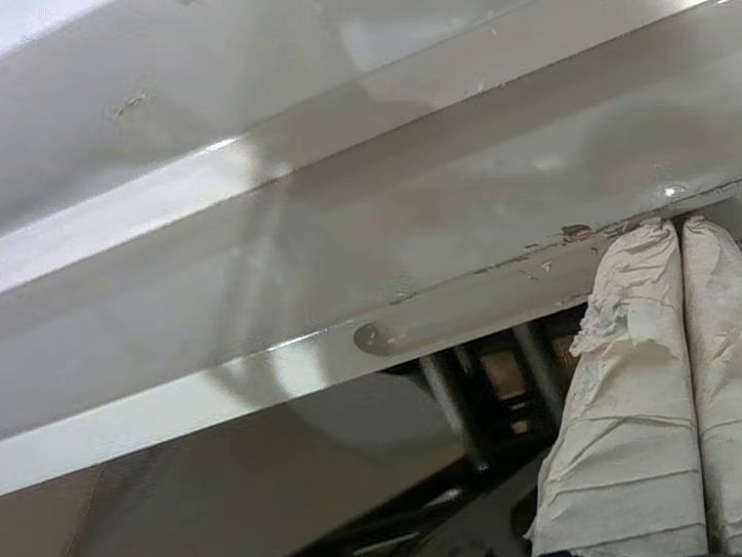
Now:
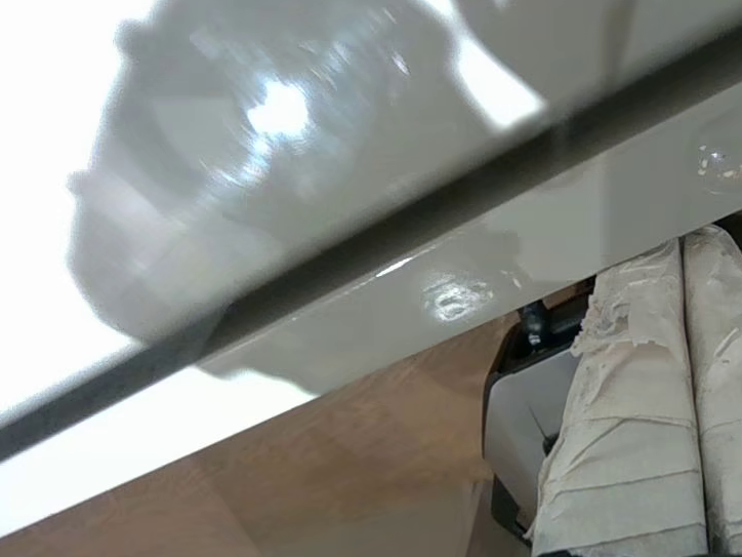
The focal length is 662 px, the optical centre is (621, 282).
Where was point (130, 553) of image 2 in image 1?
out of view
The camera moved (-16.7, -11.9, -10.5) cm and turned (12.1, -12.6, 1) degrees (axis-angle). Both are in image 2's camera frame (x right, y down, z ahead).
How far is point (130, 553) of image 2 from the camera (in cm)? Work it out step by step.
In image 1: out of view, so can't triangulate
Depth ≈ 138.0 cm
